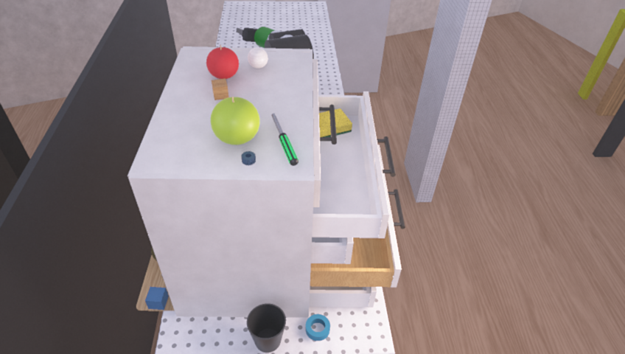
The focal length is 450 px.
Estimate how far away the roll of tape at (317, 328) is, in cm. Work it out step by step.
Real span ≈ 5.7 cm
Opposite edges: (317, 314), (317, 341)
Span in pixels = 341 - 314 = 27 px
Distance = focal length × real span / span in pixels = 450 × 5.7 / 27 = 95.0 cm
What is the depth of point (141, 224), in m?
1.792
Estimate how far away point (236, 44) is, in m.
1.950
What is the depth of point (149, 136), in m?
0.806
